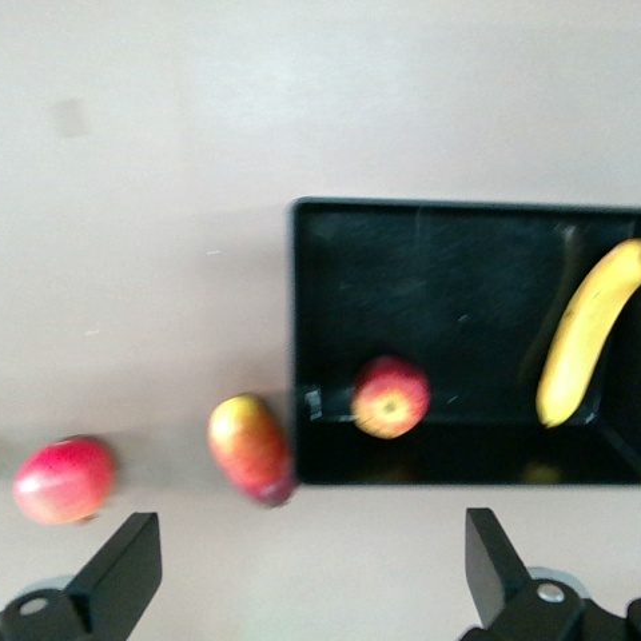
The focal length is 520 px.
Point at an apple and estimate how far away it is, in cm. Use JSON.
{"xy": [391, 394], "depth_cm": 45.7}
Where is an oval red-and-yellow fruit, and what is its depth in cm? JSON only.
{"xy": [251, 448], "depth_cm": 48.7}
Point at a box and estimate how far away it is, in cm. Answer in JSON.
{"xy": [490, 226], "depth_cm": 47.3}
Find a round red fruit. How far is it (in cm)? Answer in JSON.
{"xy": [63, 480], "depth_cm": 47.7}
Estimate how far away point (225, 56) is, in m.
0.424
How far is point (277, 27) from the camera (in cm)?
41.8
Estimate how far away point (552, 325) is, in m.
0.508
